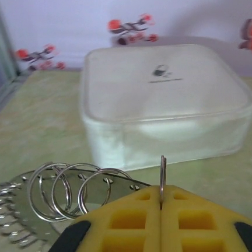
Q: Compute the depth of the white case seen at x=164, y=97 in camera coordinates. A rough figure will do.
A: Approximately 33 centimetres
Q: Give the along-axis distance from the fingertip plane to the small dark logo seen at x=160, y=70. A rough figure will do.
A: Approximately 30 centimetres
